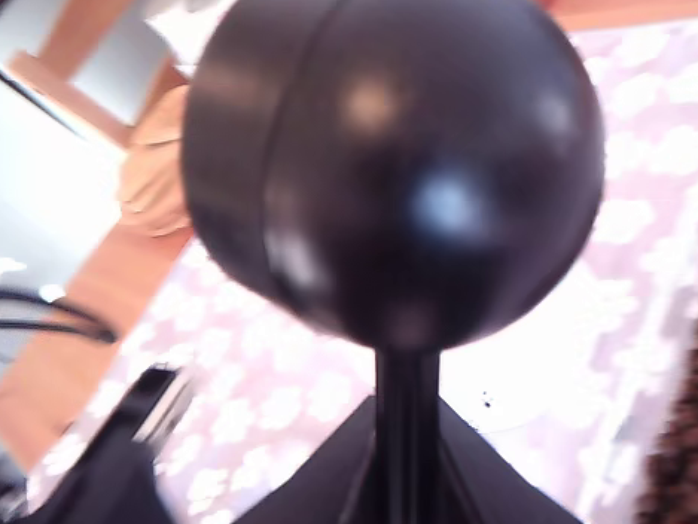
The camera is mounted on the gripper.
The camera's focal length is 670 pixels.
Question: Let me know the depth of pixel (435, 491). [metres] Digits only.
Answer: 0.106

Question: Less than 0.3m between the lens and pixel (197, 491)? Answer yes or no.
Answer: no

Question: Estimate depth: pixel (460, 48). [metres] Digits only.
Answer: 0.071

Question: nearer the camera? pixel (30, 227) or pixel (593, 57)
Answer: pixel (593, 57)

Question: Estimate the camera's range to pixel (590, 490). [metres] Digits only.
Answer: 0.303

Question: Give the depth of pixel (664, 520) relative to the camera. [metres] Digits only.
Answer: 0.245

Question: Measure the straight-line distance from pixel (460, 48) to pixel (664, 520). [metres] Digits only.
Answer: 0.237

